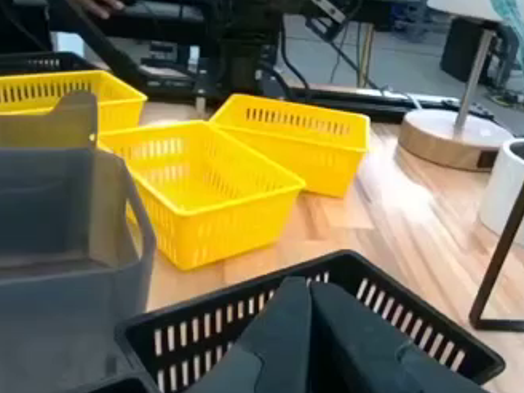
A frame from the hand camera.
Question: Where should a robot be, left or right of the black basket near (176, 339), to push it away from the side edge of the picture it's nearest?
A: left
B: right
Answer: A

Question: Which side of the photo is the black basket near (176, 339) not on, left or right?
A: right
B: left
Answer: A

